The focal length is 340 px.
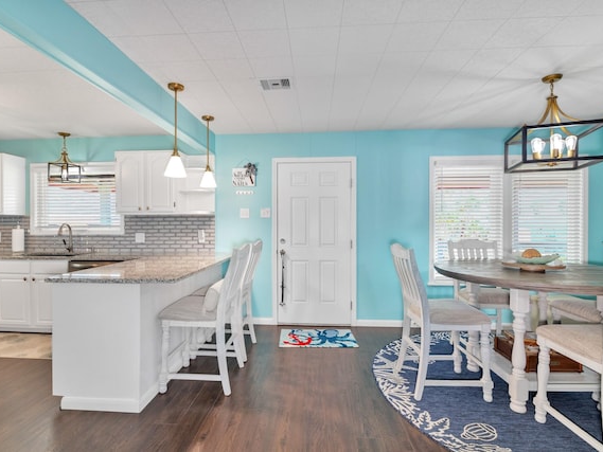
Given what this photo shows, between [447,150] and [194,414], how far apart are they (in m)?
3.65

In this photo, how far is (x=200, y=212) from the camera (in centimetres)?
393

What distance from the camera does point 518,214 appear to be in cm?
399

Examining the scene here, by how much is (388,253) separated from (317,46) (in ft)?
8.43

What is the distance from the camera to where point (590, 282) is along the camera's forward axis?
2071 millimetres

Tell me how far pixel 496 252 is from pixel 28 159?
18.0 feet

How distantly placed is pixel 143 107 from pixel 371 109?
79.7 inches

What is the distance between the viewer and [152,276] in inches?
85.6

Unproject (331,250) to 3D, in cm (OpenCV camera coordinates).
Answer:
(35, 29, 410)

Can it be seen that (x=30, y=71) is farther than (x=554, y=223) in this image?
No

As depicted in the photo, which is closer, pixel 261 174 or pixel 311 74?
pixel 311 74

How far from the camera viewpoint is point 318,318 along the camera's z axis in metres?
4.13

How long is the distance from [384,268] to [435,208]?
0.91 meters

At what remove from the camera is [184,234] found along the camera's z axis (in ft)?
13.7

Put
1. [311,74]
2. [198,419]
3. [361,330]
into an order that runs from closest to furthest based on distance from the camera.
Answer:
[198,419] < [311,74] < [361,330]

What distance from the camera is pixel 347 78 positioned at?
2.64m

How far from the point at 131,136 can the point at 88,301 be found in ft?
8.56

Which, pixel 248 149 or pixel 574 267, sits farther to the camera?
pixel 248 149

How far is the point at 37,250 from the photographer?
4219 millimetres

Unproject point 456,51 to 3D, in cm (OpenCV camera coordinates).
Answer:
(100, -113, 225)

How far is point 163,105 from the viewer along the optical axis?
112 inches

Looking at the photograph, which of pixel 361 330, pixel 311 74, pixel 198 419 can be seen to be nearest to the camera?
pixel 198 419

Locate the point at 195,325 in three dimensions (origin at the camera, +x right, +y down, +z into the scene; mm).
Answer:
(-745, 698, 2395)
